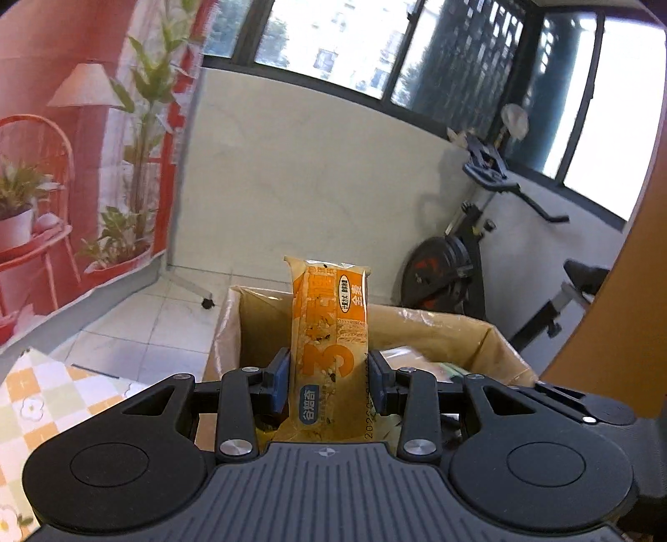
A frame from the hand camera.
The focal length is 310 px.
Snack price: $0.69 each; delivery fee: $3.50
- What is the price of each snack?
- Each snack costs $0.69.
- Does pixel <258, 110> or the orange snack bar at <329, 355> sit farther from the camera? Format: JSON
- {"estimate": "pixel <258, 110>"}
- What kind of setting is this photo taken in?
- Indoor room with large windows
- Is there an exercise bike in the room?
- Yes, there is an exercise bike near the wall under the windows.
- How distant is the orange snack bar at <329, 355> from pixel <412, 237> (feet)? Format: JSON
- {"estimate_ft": 5.3}
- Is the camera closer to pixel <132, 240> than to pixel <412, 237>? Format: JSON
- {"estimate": true}
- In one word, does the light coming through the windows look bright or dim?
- Bright
